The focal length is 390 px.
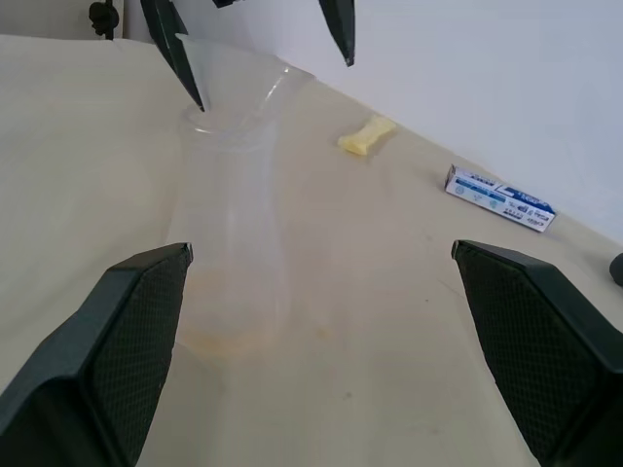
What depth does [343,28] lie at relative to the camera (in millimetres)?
184

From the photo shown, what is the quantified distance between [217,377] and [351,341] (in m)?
0.099

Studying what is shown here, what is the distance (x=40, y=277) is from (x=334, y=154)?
0.400m

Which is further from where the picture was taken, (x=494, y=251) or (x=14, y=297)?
(x=14, y=297)

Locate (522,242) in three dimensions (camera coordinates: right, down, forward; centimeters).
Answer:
(28.5, 1.2, 50.2)

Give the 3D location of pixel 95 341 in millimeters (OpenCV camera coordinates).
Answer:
(-32, 16, 58)

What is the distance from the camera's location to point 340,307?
0.296m

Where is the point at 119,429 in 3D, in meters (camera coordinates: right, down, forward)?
(-0.030, 0.032, 0.062)

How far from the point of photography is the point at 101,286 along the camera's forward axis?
0.228 feet

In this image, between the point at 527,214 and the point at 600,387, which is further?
the point at 527,214

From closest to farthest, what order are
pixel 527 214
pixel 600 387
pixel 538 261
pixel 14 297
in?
pixel 600 387 < pixel 538 261 < pixel 14 297 < pixel 527 214

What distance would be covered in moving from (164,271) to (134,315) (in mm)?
16

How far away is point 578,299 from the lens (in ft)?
0.217

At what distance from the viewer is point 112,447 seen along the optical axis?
0.200 feet

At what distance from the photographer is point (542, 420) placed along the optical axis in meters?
0.066

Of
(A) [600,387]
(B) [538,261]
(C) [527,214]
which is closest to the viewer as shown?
(A) [600,387]

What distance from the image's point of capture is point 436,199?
21.06 inches

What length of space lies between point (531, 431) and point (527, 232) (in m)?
0.543

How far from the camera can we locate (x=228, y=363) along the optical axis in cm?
23.0

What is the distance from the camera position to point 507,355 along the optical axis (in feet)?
0.250

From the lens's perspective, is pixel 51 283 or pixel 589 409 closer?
pixel 589 409

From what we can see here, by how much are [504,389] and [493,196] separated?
0.528m
